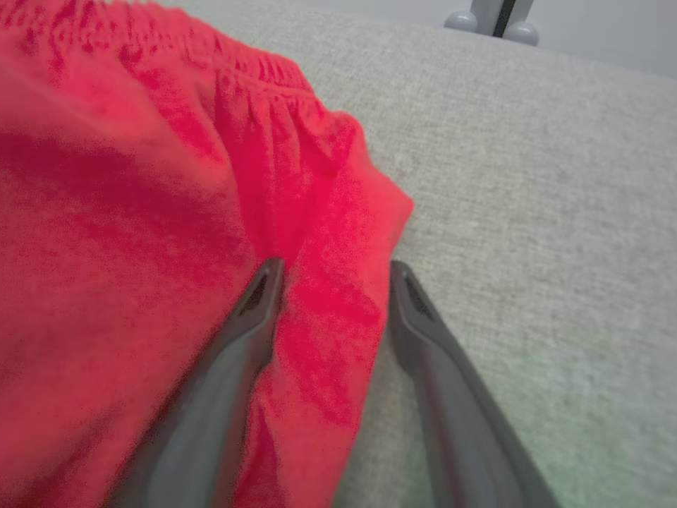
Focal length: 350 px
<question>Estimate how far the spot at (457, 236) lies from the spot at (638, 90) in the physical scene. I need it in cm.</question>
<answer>12.9</answer>
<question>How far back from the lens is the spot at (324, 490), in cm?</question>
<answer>6.7</answer>
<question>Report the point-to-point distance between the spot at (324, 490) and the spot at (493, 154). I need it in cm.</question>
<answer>11.4</answer>
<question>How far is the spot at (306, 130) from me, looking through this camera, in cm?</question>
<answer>10.4</answer>
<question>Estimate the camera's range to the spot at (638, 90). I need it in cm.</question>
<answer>14.7</answer>
